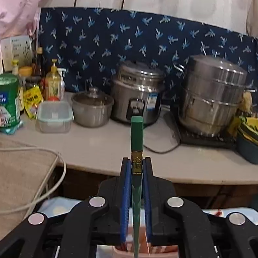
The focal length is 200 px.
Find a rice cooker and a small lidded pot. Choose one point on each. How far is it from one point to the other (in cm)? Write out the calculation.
Rice cooker: pixel (137, 94), depth ≈ 84.1 cm
Small lidded pot: pixel (92, 106), depth ≈ 79.3 cm
Offset in the image plane ≈ 19.2 cm
Depth offset = 84.1 - 79.3 = 4.8 cm
Distance = √(offset in the image plane² + depth offset²) = √(19.2² + 4.8²) = 19.8 cm
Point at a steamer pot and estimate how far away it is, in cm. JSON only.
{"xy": [213, 94], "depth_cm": 74.9}
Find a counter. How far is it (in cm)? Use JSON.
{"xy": [103, 146], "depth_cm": 72.1}
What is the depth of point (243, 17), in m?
1.07
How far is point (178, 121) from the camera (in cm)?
92.2
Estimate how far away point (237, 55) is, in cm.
104.6
